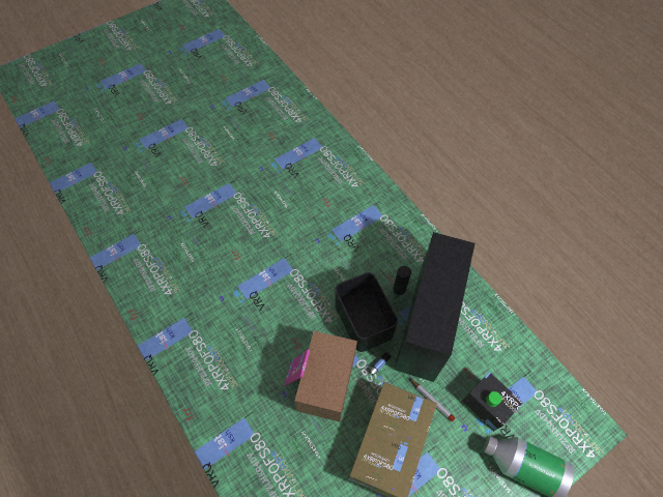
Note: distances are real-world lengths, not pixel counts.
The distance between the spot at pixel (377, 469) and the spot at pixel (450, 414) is 177 mm.
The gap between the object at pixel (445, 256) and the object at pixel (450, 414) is 7 mm.
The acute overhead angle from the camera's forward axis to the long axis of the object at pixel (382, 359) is 44 degrees.
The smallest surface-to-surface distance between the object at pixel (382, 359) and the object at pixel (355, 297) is 19 mm.
